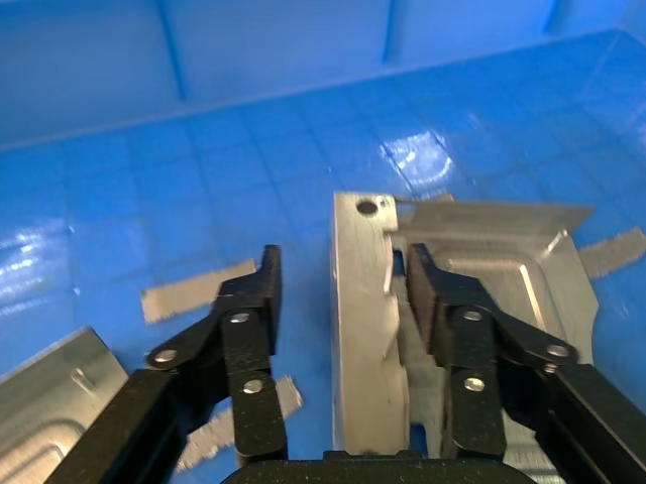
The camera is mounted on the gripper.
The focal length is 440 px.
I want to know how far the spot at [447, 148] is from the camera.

36.9 cm

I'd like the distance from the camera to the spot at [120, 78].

33.3 cm

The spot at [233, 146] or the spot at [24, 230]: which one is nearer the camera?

The spot at [24, 230]

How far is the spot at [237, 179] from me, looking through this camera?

33.9 cm

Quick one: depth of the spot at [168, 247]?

30.0 cm

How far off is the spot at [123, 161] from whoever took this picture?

34.6 cm

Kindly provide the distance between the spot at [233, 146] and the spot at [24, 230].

16.4 cm

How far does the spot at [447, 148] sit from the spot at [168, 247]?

23.6 cm

